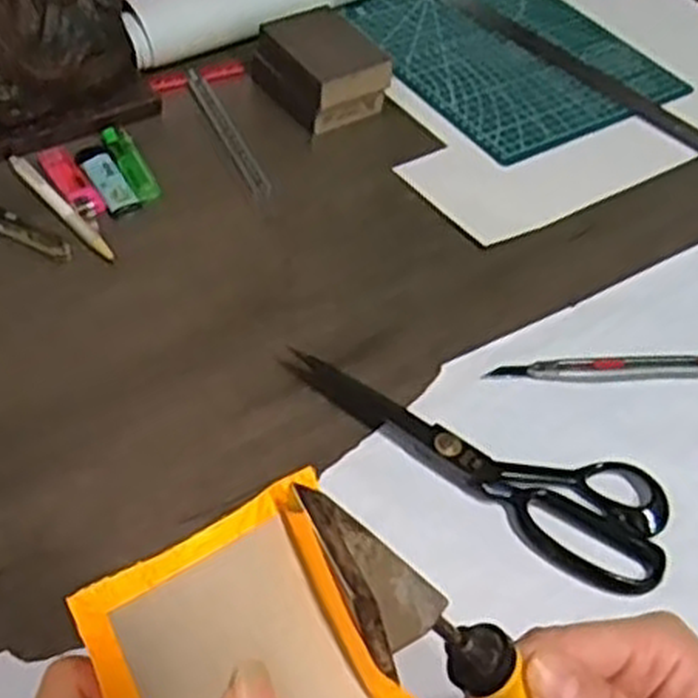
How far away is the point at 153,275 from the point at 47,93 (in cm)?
18.3

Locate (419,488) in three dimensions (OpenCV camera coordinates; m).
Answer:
(0.041, 0.081, 0.534)

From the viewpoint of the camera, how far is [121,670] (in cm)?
19.4

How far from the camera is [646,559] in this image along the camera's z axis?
508mm

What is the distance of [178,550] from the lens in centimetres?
21.3

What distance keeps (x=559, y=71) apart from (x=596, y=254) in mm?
224

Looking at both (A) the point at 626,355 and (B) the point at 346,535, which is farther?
(A) the point at 626,355

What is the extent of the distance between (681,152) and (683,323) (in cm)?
20.9

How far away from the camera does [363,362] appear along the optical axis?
60.0 centimetres

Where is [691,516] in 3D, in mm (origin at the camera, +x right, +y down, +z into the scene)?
(196, 96, 533)

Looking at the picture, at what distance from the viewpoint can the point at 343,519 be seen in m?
0.24

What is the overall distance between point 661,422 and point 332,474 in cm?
20.5

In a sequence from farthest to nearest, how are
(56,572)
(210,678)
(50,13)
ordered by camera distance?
(50,13)
(56,572)
(210,678)

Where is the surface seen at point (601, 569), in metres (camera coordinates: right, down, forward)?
(0.136, 0.119, 0.500)

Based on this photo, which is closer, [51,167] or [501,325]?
[501,325]

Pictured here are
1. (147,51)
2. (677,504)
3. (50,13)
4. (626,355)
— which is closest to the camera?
(677,504)

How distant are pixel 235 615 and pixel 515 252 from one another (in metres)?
0.50

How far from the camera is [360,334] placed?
0.61m

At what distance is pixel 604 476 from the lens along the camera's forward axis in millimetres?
545

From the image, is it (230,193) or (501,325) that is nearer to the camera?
(501,325)

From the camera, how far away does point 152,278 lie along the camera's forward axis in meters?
0.64

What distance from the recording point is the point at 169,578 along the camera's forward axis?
0.686 feet

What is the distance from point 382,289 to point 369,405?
0.367ft
